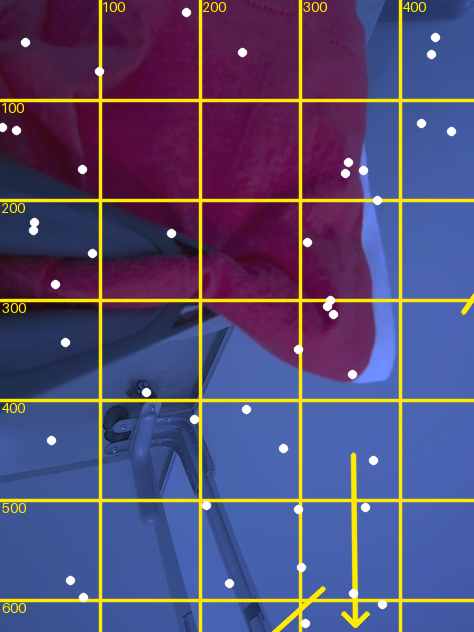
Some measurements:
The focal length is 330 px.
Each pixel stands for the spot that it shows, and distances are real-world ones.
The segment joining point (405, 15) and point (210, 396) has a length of 80.5 cm.
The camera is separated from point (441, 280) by 40.0 cm.
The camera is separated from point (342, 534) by 51.4 cm.
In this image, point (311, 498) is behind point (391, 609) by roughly 13.7 cm.
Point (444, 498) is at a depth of 40.6 cm.
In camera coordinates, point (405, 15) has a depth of 39.8 cm.
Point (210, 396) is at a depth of 81.7 cm.
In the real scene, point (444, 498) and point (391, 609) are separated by 16.8 cm, point to point.
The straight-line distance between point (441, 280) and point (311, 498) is 41.2 cm.
